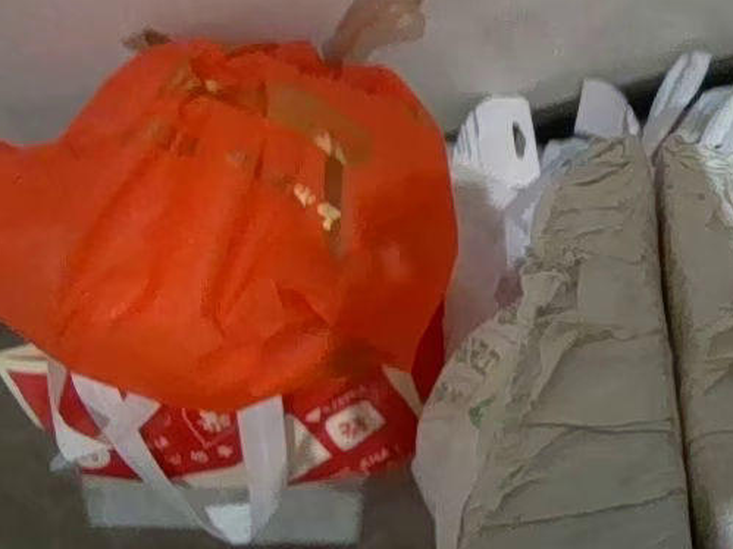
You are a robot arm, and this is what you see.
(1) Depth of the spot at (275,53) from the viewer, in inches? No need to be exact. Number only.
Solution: 21
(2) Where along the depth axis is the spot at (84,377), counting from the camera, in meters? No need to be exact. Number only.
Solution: 0.56
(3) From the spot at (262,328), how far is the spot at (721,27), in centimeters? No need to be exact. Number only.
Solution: 42
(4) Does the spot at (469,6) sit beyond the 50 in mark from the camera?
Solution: no
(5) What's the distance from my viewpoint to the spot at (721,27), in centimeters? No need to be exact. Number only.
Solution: 67
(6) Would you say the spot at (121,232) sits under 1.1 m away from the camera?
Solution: yes
